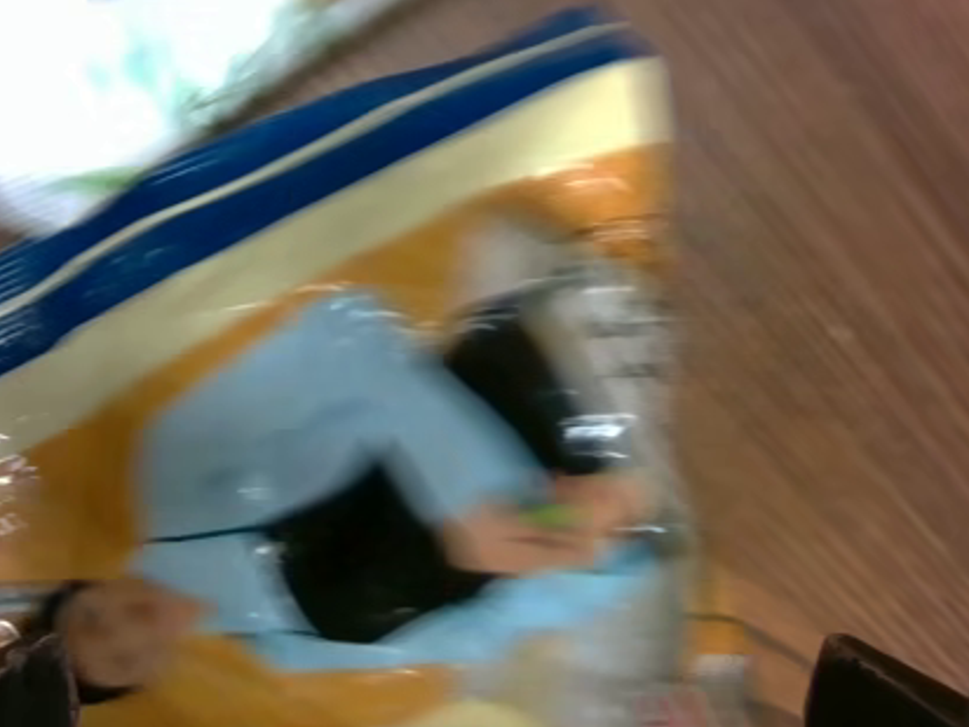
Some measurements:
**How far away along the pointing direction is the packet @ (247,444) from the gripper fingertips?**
0.006 m

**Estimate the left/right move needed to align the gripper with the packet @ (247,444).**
left by 0.022 m

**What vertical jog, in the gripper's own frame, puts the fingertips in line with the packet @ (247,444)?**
up by 0.030 m

